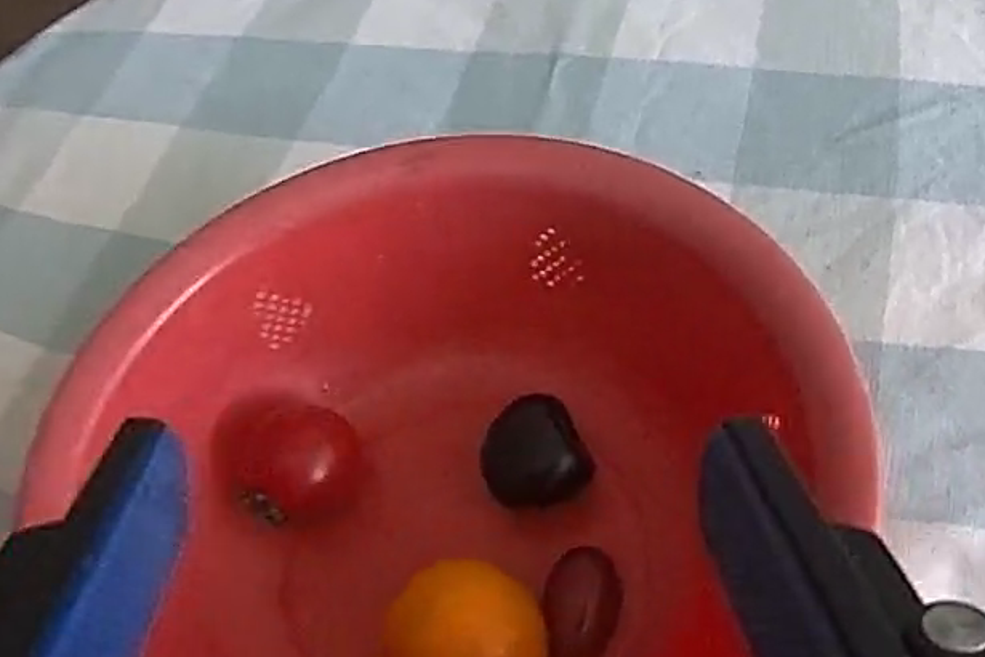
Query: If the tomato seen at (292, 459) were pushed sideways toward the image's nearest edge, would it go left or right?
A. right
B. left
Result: B
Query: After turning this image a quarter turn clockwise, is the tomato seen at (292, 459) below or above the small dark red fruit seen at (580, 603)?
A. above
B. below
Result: A
